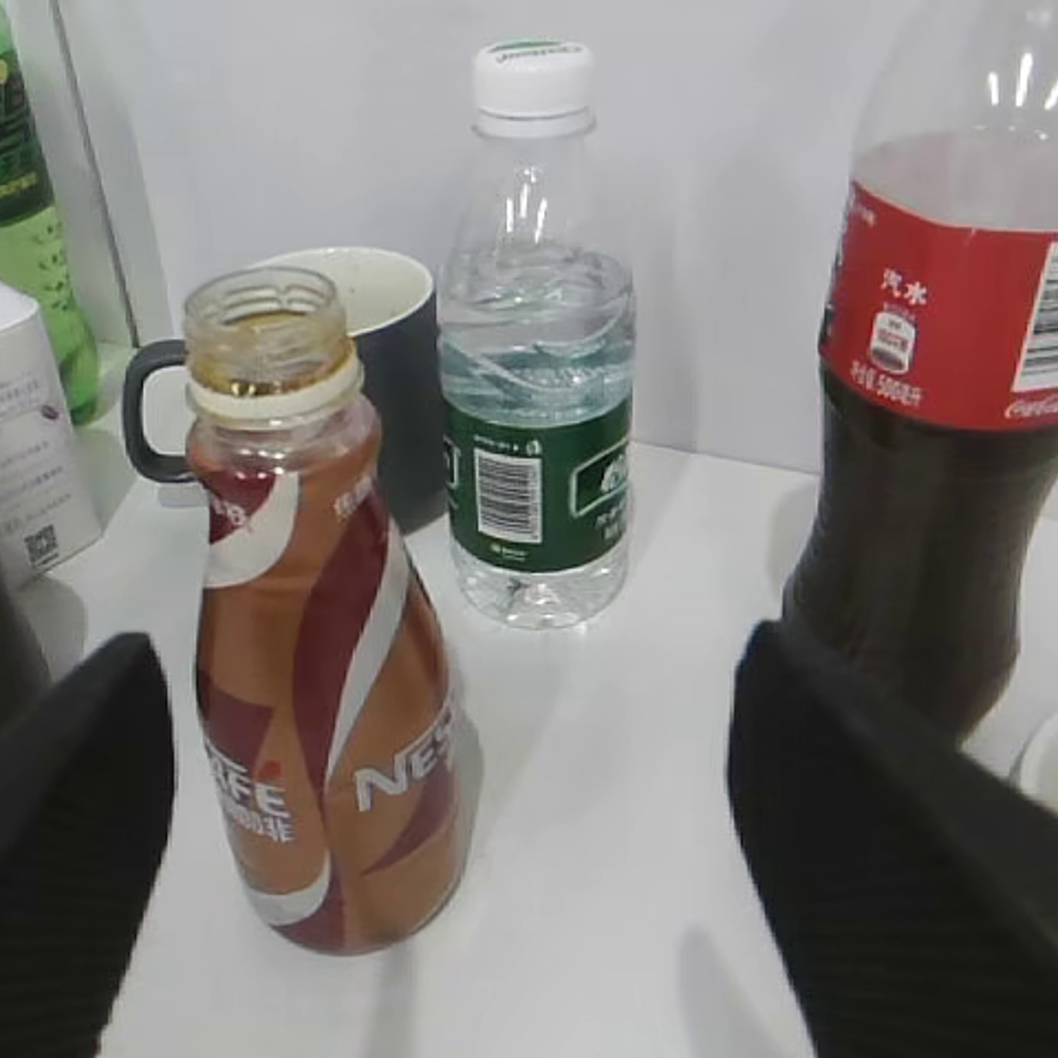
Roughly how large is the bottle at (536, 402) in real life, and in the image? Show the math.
Physical size ≈ 16.9 cm
Edges: (536, 42), (536, 627)
Size in the image = 627 - 42 = 585 px
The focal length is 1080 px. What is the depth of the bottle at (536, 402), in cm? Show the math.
Distance = focal length × physical size / size in the image = 1080 × 16.9 / 585 = 31.2 cm
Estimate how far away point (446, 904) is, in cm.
26.3
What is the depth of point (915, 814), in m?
0.08
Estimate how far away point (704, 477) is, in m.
0.41
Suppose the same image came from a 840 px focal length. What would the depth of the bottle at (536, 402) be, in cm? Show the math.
Distance = focal length × physical size / size in the image = 840 × 16.9 / 585 = 24.3 cm
